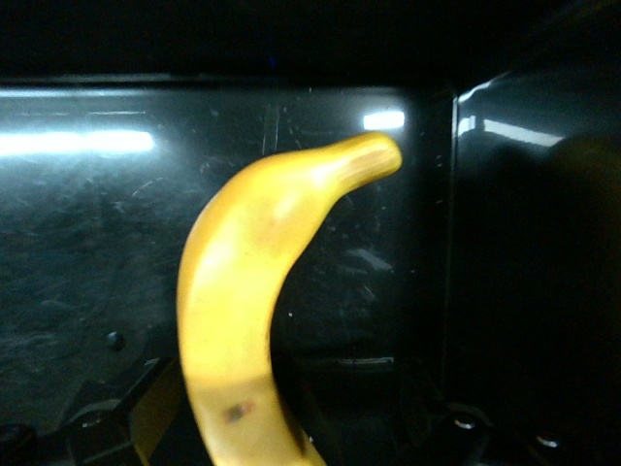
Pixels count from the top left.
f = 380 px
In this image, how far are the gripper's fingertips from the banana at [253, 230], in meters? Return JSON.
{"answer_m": 0.078}
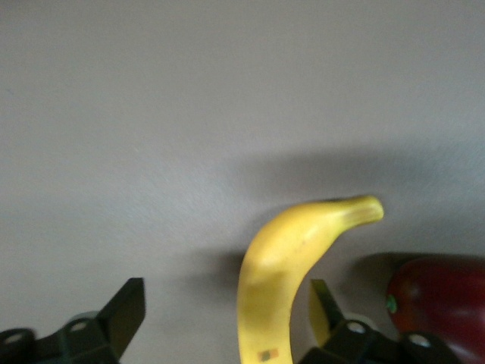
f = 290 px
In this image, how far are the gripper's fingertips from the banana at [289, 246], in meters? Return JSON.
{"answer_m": 0.046}
